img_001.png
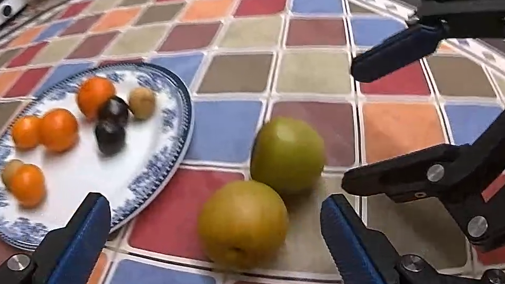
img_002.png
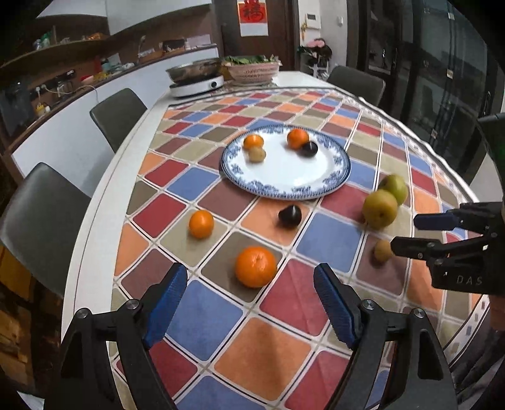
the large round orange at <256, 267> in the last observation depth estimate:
17.1 centimetres
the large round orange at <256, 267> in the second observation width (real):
4.2 centimetres
